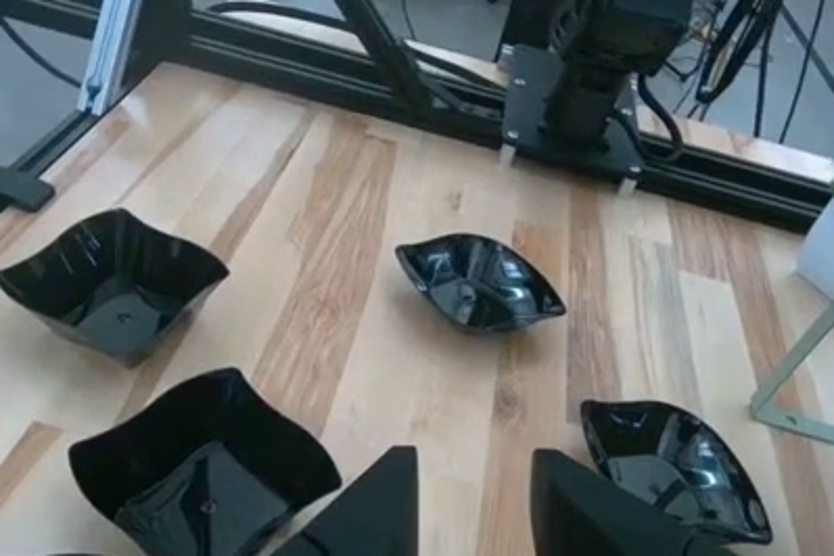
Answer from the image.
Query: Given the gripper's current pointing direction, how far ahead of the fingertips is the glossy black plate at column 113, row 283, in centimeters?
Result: 28.2 centimeters.
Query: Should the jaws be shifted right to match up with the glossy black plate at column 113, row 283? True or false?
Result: False.
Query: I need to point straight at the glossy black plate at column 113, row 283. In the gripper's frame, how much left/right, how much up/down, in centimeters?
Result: Left: 18.1 centimeters, down: 4.0 centimeters.
